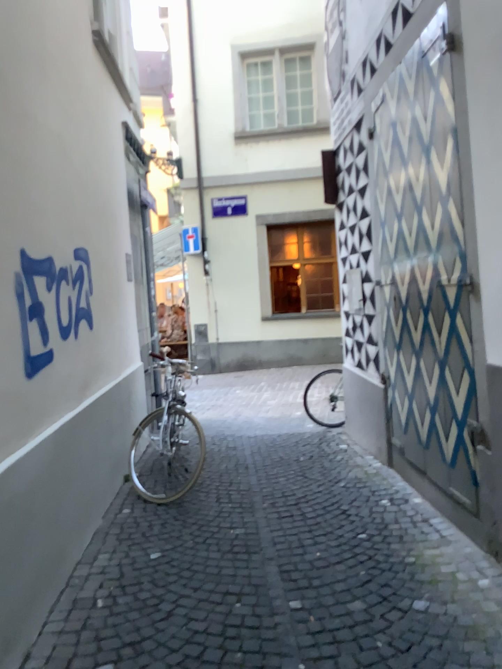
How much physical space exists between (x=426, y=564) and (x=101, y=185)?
11.7 feet

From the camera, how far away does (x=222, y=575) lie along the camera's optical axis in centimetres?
278

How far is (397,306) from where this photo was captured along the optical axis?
3801 millimetres

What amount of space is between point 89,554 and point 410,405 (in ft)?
7.24

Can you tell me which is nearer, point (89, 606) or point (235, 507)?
point (89, 606)

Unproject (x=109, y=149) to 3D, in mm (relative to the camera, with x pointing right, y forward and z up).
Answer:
(-1256, 4922, 1599)

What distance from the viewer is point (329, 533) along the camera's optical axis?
10.6ft

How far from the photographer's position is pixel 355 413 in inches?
188

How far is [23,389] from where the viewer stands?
7.89 feet

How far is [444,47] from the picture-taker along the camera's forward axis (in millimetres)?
2650

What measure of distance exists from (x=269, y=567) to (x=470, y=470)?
45.8 inches

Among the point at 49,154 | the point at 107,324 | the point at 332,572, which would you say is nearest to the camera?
the point at 332,572

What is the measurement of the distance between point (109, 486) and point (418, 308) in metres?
2.44

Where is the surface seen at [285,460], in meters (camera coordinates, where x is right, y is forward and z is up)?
(0.31, 4.81, -1.16)

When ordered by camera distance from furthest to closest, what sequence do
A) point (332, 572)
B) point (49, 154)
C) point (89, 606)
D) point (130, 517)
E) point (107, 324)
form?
point (107, 324) → point (130, 517) → point (49, 154) → point (332, 572) → point (89, 606)

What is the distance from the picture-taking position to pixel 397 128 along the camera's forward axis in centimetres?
351

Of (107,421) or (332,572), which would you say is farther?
(107,421)

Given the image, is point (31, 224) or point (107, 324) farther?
point (107, 324)

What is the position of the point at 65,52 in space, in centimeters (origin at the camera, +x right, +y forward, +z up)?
(-115, 342, 172)

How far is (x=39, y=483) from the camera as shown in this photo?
2426 mm

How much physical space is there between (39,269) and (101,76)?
9.11 ft

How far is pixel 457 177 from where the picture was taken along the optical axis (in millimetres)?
2695

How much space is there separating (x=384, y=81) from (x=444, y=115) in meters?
1.06
